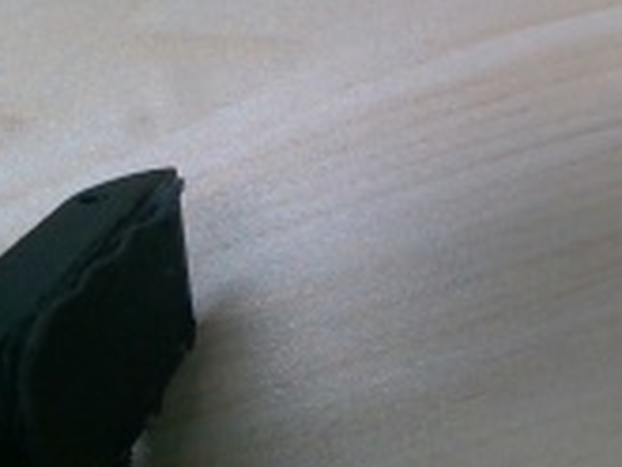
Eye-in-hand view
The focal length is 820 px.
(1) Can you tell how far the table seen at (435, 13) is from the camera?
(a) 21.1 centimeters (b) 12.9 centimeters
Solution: (b)
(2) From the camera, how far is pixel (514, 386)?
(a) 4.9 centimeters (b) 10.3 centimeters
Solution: (b)
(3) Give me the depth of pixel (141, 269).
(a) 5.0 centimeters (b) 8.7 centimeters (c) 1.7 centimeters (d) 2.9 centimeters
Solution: (b)
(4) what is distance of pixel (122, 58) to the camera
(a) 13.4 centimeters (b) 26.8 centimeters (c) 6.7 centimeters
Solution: (a)
